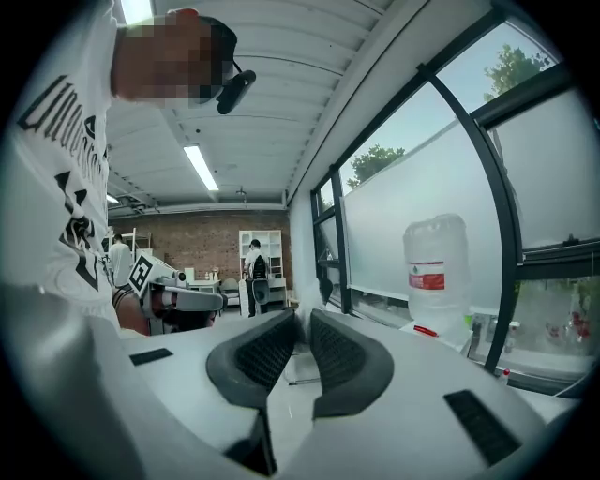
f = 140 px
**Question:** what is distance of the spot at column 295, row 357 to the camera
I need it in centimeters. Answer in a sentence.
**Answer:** Looking through the camera, the spot at column 295, row 357 is about 143.2 centimeters away.

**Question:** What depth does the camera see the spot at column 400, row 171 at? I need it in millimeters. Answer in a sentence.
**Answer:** The camera sees the spot at column 400, row 171 at a depth of 1031 millimeters.

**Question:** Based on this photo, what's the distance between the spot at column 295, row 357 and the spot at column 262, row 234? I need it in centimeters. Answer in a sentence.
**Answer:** The spot at column 295, row 357 and the spot at column 262, row 234 are 266.8 centimeters apart.

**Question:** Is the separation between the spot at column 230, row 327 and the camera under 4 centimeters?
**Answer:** no

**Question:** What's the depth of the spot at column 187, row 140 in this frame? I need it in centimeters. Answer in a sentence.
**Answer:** Relative to the camera, the spot at column 187, row 140 sits at a depth of 142.9 centimeters.

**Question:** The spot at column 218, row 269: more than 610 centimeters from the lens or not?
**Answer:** no

